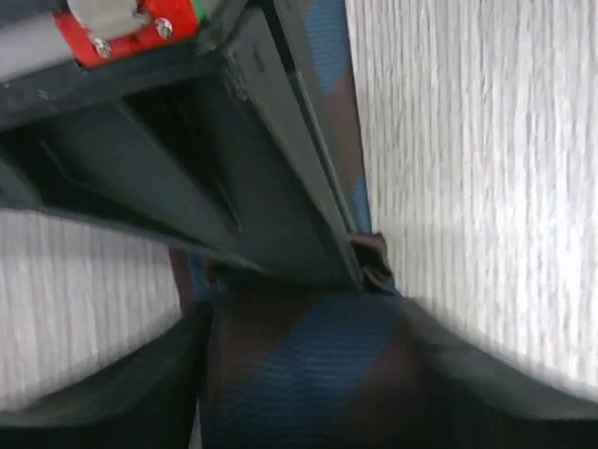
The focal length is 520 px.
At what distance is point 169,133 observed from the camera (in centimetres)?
10.0

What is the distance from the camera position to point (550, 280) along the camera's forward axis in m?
0.14

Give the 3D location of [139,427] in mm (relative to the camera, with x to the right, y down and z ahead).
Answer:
(-25, 32, 81)

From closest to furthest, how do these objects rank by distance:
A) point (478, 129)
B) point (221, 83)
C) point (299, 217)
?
point (221, 83), point (299, 217), point (478, 129)

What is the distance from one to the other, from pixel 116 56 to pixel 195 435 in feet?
0.28

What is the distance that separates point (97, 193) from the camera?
114 millimetres

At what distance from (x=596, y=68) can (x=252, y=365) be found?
0.12 m

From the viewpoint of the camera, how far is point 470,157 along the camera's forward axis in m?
0.15

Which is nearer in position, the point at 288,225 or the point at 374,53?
the point at 288,225

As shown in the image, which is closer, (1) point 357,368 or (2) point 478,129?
(1) point 357,368

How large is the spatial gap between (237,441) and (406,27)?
4.60 inches

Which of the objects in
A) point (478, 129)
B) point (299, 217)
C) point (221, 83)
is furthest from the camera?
point (478, 129)

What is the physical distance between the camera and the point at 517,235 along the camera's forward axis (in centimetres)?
14.6

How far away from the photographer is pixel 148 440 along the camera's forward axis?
0.09m

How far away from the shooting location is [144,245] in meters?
0.16

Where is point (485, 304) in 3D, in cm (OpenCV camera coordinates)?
(5.4, 2.3, 14.8)

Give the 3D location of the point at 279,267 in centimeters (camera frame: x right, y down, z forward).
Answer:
(-0.5, 1.0, 12.6)

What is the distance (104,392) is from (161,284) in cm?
8.3

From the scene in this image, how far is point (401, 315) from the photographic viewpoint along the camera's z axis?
0.12m

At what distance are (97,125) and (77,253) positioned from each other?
0.08 meters

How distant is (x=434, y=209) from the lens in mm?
149

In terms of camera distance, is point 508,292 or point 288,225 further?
point 508,292

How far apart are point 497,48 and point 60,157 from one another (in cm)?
11.6
